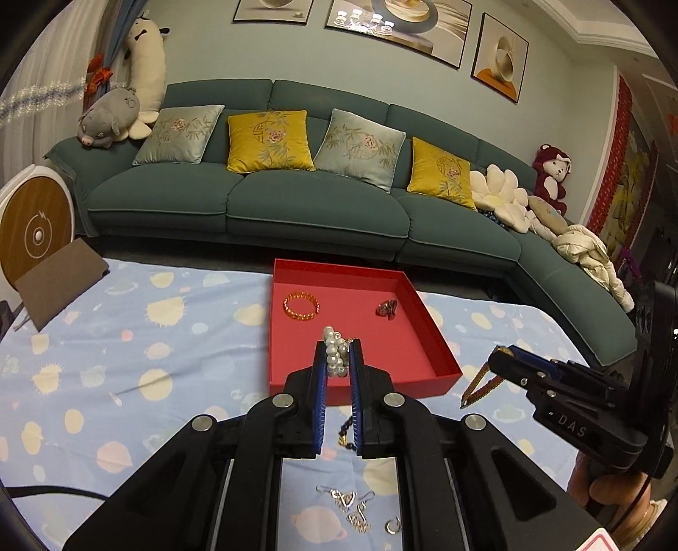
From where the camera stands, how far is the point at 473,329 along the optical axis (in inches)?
18.19

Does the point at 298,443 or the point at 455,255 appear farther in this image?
the point at 455,255

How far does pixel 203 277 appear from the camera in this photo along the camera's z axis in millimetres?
412

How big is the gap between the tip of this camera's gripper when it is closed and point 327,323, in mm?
272

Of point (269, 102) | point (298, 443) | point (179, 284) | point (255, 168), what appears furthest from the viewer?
point (269, 102)

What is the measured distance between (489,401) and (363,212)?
31.06 inches

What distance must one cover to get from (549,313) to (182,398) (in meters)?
1.313

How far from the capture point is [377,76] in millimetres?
1256

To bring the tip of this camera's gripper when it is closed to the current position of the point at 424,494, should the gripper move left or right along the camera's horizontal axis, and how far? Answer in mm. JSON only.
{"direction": "right", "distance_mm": 18}

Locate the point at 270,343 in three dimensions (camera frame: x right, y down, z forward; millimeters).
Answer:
(-79, 66, 281)

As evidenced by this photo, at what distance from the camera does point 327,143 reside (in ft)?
3.978

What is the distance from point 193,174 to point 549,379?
1185 millimetres

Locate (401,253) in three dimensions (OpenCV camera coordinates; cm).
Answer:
(25.6, -13.1, 108.1)

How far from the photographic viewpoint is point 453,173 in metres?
1.283

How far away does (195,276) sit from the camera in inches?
16.09

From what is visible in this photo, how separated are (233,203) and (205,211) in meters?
0.109

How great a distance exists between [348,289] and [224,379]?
0.904 ft

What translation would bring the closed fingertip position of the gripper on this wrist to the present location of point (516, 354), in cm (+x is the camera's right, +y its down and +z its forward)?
(14.2, 2.1, 4.2)

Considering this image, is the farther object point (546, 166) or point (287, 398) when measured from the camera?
point (546, 166)

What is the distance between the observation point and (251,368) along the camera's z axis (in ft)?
0.989

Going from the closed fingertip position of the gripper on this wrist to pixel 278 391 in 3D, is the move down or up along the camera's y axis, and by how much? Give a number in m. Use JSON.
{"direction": "down", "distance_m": 0.073}

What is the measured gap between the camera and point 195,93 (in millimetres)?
1066

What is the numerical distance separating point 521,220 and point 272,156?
1.496 m

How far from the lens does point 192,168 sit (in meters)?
0.941

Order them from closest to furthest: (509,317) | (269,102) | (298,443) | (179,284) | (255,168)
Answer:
(298,443) < (179,284) < (509,317) < (255,168) < (269,102)

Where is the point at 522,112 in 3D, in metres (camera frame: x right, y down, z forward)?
(1.473, -1.393, 1.395)

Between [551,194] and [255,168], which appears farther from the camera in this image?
[551,194]
